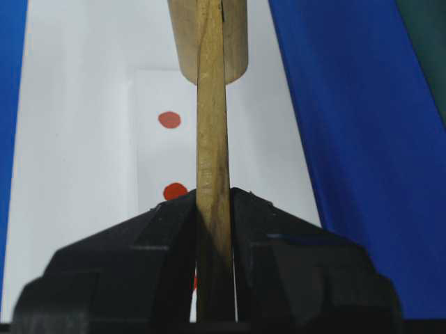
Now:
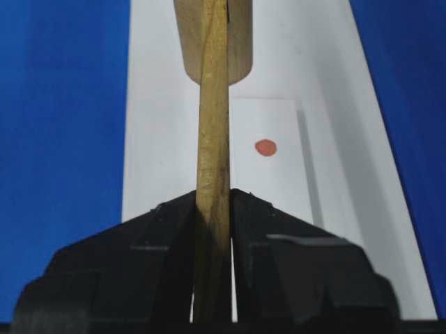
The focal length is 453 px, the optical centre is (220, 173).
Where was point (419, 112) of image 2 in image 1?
[321, 88]
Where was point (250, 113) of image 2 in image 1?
[150, 84]
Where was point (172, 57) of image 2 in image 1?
[70, 25]
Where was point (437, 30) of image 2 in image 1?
[341, 10]
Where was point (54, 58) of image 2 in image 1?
out of view
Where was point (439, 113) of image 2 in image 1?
[339, 89]
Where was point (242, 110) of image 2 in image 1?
[142, 81]
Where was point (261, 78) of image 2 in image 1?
[165, 51]
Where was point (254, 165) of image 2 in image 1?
[152, 137]
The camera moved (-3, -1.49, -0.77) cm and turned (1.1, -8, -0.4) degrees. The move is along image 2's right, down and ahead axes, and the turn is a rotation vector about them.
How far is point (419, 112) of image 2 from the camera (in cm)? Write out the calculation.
In image 1: (321, 88)
Lens distortion: small
Without the rotation = (321, 88) rotated by (-1.1, 8, 0.4) degrees = (390, 95)
Parallax in x = 390 - 419 = -29 px
Pixels from centre = 390 - 220 = 170 px
Depth = (focal length · move right - pixels from centre · move ahead) / parallax = (453 · (-3) - 170 · (-0.77)) / (-29) = (-1359 - (-130.9)) / (-29) = -1228.1 / (-29) = 42.3 cm
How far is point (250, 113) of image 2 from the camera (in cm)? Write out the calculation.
In image 1: (150, 84)
Lens distortion: small
Without the rotation = (150, 84) rotated by (-1.1, 8, 0.4) degrees = (215, 94)
Parallax in x = 215 - 250 = -35 px
Pixels from centre = 215 - 220 = -5 px
Depth = (focal length · move right - pixels from centre · move ahead) / parallax = (453 · (-3) - (-5) · (-0.77)) / (-35) = (-1359 - 3.85) / (-35) = -1362.85 / (-35) = 38.9 cm
